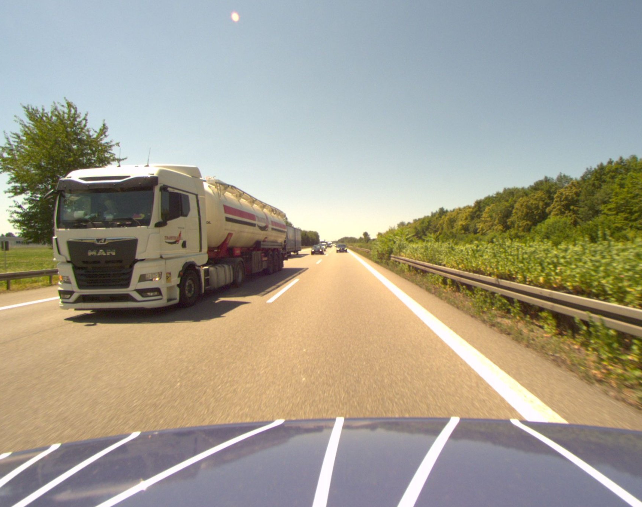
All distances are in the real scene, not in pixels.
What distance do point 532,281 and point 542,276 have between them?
0.80 feet

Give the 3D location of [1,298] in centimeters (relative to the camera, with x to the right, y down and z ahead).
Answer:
(-1153, 162, 1301)

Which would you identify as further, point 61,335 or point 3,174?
point 3,174

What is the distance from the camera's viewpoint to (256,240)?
1555 cm

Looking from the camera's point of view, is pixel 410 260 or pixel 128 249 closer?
pixel 128 249

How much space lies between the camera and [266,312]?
335 inches

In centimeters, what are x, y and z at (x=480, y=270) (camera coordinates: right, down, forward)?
(371, 40, 768)

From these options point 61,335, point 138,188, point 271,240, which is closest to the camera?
point 61,335

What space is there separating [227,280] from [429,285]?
6.93 meters

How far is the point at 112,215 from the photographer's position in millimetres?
9051

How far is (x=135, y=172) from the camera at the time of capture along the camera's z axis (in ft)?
31.2

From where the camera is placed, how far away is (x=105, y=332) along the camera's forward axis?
285 inches

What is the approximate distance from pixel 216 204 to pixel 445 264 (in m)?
7.60

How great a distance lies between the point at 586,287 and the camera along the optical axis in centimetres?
453

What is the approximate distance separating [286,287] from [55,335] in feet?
23.1

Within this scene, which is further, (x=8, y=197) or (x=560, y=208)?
(x=560, y=208)

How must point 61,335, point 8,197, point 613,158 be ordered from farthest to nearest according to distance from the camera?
1. point 613,158
2. point 8,197
3. point 61,335

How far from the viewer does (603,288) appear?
4383mm

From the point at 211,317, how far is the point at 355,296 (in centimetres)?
431

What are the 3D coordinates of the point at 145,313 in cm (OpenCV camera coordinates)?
(-392, 136, 788)

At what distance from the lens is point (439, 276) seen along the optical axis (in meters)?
10.8

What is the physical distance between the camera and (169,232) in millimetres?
8141

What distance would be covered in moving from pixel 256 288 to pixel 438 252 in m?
6.81
